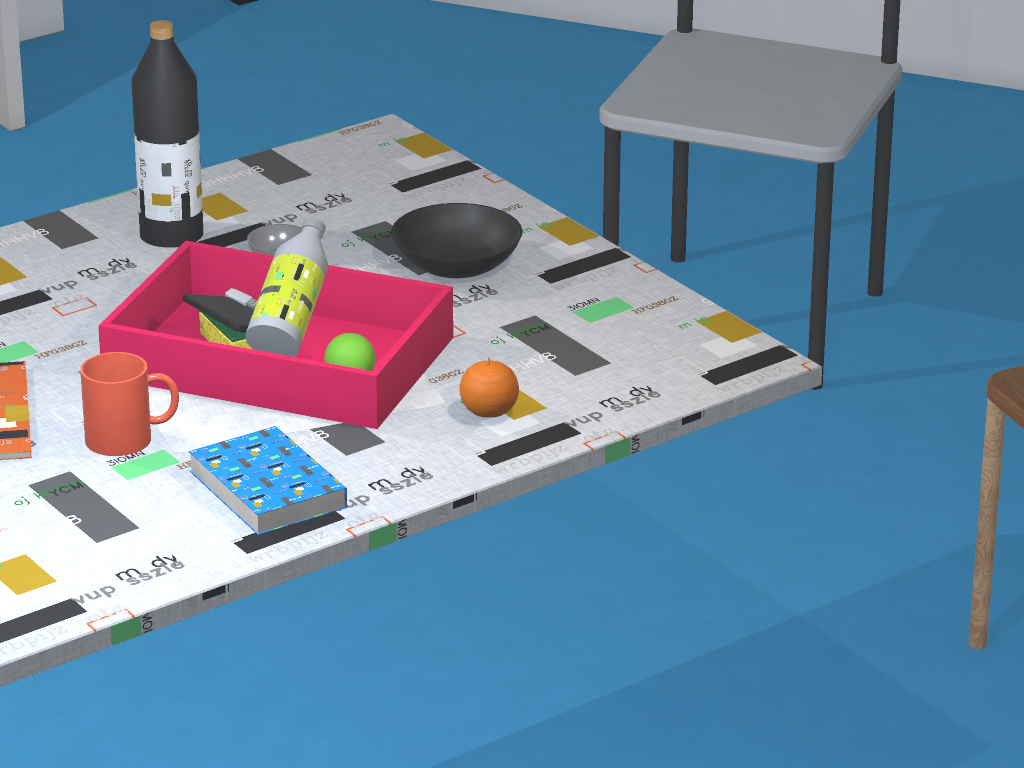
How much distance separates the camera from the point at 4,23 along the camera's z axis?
677.9 cm

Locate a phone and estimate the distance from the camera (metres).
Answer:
[222,310], 4.379 metres

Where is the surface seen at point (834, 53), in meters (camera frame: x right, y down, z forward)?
(0.571, -0.586, 6.085)

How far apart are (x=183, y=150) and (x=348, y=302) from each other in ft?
1.131

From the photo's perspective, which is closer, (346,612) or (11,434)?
(11,434)

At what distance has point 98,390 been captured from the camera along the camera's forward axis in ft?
13.648

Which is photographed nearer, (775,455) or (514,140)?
(775,455)

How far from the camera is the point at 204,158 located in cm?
678.2

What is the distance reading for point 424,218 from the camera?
185.05 inches

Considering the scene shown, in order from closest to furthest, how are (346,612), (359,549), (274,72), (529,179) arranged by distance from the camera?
(359,549) → (346,612) → (529,179) → (274,72)

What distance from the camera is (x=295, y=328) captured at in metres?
4.278

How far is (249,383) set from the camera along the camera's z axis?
4298 mm

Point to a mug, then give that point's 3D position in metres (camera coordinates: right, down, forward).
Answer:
(120, 403), at (-0.475, 0.024, 4.167)

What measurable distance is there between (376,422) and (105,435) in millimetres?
335

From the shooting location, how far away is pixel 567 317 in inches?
178.20

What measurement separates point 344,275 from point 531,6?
3.030 m

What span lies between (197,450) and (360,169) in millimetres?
880

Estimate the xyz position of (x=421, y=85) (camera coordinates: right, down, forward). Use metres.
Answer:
(-0.187, -0.617, 7.100)

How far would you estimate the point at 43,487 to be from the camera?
13.561ft
